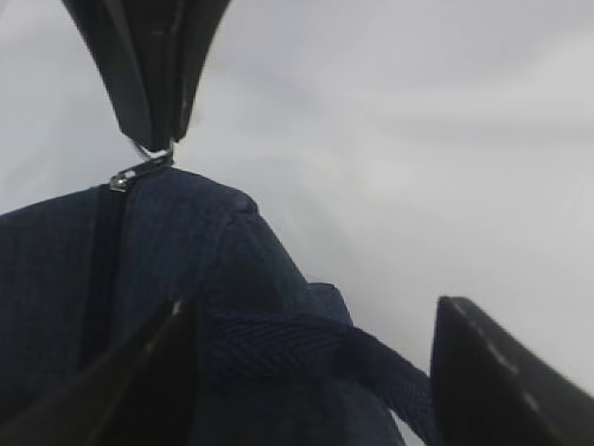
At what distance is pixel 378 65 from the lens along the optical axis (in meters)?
0.356

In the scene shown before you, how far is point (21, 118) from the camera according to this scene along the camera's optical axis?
1.400 feet

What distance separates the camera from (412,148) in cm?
33.2

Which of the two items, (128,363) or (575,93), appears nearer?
(128,363)

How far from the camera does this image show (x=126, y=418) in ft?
0.268

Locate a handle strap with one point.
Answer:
(313, 350)

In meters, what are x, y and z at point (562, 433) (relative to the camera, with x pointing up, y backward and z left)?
(-0.025, -0.073, -0.032)

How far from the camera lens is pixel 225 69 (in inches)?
15.40

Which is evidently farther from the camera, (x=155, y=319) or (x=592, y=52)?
(x=592, y=52)

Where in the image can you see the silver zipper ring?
(151, 161)

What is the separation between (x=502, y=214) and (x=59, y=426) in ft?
0.870

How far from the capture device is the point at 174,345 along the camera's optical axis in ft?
0.341

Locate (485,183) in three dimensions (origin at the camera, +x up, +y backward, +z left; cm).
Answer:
(2.1, -31.0, -10.0)

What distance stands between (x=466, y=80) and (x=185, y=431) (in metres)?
0.278

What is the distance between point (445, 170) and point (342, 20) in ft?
0.419

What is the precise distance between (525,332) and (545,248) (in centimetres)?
4.3

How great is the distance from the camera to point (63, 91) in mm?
423

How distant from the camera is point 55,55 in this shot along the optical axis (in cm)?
43.9

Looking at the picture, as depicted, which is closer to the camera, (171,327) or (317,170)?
(171,327)
